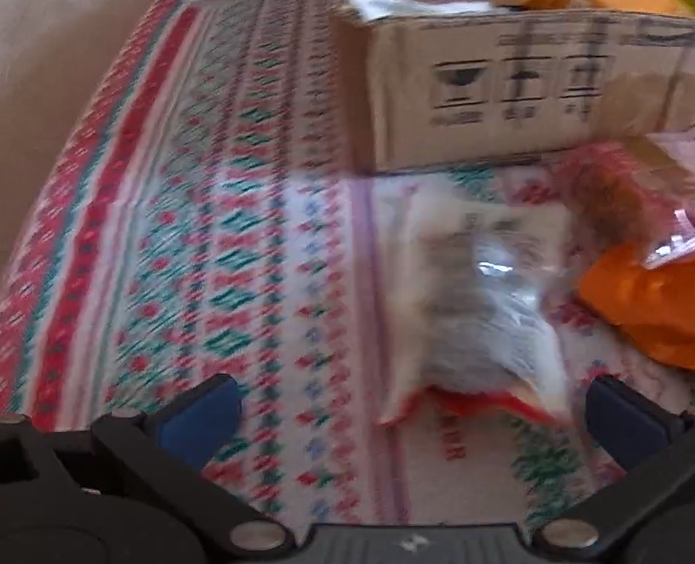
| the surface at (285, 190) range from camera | 21 cm |
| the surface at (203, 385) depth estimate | 13 cm |
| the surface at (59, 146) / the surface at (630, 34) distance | 56 cm |
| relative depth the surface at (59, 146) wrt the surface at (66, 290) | 32 cm |
